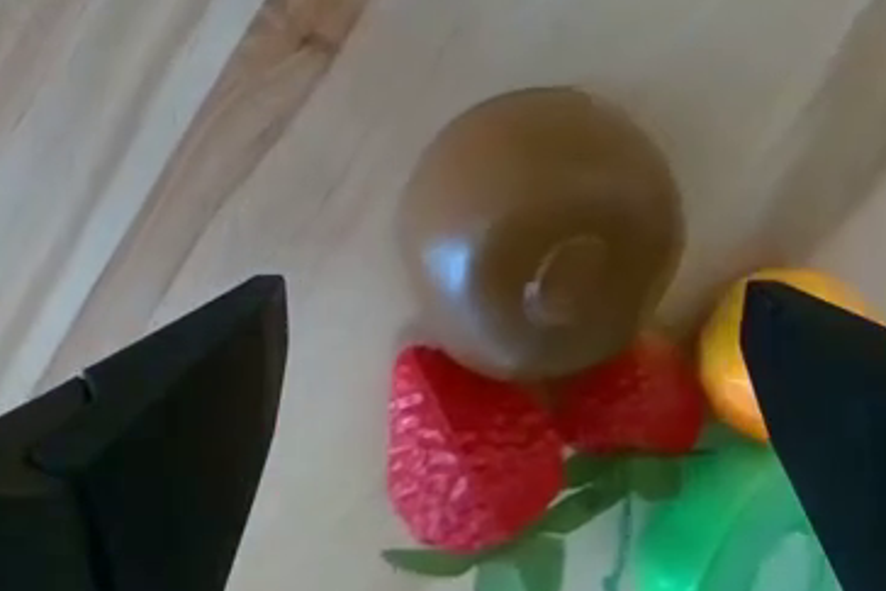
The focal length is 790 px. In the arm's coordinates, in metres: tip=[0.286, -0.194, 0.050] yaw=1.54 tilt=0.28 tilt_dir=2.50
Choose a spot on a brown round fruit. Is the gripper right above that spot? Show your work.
Brown round fruit: at (539, 232)
Where the gripper would land: (494, 294)
Offset right in the image ~ 0.007 m
Offset up in the image ~ 0.009 m
Image right, in the arm's axes = (cos(yaw), sin(yaw)) = (cos(1.54), sin(1.54)) = (0.031, 1.000)
Image up, in the arm's axes = (-sin(yaw), cos(yaw)) = (-1.000, 0.031)
Move = offset right * image right + offset up * image up = 0.007 * (0.031, 1.000) + 0.009 * (-1.000, 0.031) = (-0.009, 0.007) m
Goal = tip + move = (0.286, -0.194) + (-0.009, 0.007) = (0.277, -0.187) m
Distance to move = sqrt((-0.009)**2 + 0.007**2) = 0.011 m
Lined up (within 0.02 m)? 0.011 < 0.02, so yes
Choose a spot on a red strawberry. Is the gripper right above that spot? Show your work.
Red strawberry: at (473, 453)
Where the gripper would land: (494, 294)
Offset right in the image ~ -0.002 m
Offset up in the image ~ -0.028 m
Image right, in the arm's axes = (cos(yaw), sin(yaw)) = (cos(1.54), sin(1.54)) = (0.031, 1.000)
Image up, in the arm's axes = (-sin(yaw), cos(yaw)) = (-1.000, 0.031)
Move = offset right * image right + offset up * image up = -0.002 * (0.031, 1.000) + (-0.028) * (-1.000, 0.031) = (0.028, -0.003) m
Goal = tip + move = (0.286, -0.194) + (0.028, -0.003) = (0.314, -0.197) m
Distance to move = sqrt(0.028**2 + (-0.003)**2) = 0.028 m
Lined up (within 0.02 m)? 0.028 >= 0.02, so no
